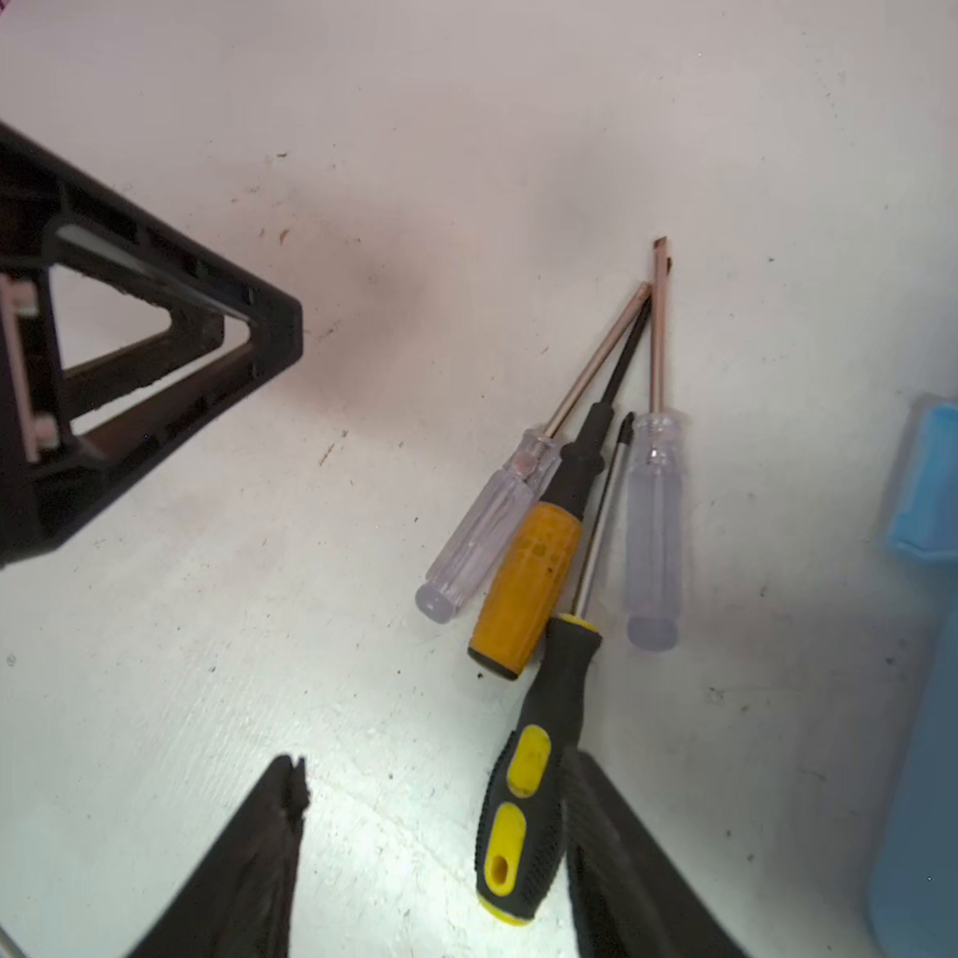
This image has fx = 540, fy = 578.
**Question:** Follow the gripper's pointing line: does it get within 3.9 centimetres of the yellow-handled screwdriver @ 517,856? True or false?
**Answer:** False

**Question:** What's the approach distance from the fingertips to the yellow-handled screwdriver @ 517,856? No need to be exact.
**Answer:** Approx. 3 centimetres

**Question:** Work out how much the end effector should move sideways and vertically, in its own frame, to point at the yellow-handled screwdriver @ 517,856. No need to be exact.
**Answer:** 3 centimetres to the right; 7 centimetres down

